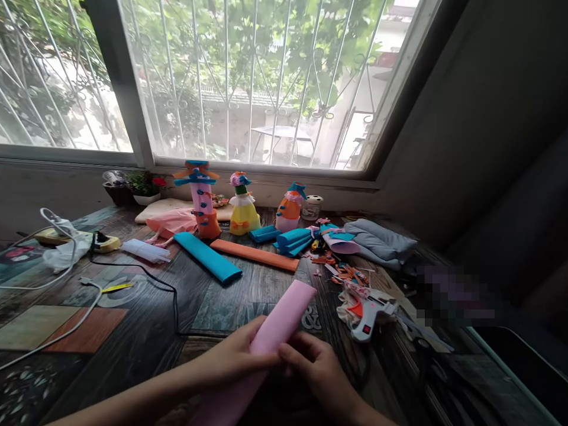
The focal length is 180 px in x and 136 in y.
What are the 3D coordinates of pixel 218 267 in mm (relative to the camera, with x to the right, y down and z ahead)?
(-151, 167, 418)

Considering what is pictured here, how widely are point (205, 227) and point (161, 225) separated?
0.423ft

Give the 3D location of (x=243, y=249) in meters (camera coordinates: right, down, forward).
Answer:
(-0.111, 0.130, 0.497)

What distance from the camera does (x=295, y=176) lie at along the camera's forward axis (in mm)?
829

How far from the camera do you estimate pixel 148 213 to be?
617mm

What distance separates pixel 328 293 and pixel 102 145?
349.6 centimetres

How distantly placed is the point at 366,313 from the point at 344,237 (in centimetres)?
24.3

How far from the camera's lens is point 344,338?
0.331m

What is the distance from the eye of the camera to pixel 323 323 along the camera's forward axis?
352mm

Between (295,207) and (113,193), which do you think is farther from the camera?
(113,193)

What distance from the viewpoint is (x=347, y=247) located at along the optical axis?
20.57 inches

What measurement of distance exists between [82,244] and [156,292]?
0.910 feet

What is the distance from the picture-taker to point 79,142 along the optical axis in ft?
6.475

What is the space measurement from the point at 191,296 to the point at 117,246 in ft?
0.973

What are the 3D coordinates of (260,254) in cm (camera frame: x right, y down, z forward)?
(-6.4, 14.4, 48.4)

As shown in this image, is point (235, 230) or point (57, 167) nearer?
point (235, 230)

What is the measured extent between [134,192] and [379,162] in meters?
0.972

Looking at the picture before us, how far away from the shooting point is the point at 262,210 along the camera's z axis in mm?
813

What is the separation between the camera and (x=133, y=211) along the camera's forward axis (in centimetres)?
67.7

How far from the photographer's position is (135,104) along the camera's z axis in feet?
1.861

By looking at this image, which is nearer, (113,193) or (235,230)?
(235,230)
